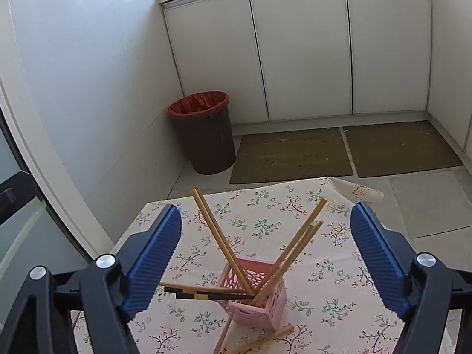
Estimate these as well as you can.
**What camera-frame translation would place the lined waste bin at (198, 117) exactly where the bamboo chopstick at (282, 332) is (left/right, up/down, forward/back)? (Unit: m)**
0.273 m to the right, then 0.361 m down, then 0.647 m back

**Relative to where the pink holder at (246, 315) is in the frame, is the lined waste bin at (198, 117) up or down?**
Up

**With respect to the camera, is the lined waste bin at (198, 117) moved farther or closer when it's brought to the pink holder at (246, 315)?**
Closer

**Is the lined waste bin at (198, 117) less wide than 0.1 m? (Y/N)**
N

